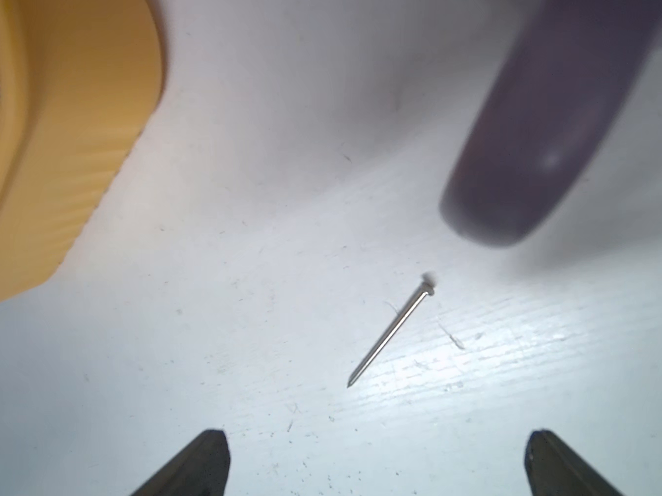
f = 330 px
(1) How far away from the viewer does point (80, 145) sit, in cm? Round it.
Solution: about 15cm
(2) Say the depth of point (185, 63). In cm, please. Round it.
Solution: about 17cm
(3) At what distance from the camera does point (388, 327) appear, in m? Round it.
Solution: about 0.16m
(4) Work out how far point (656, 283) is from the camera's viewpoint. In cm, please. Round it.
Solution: about 11cm
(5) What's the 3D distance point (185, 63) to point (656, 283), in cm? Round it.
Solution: about 22cm
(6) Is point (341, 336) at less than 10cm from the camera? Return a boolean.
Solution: false
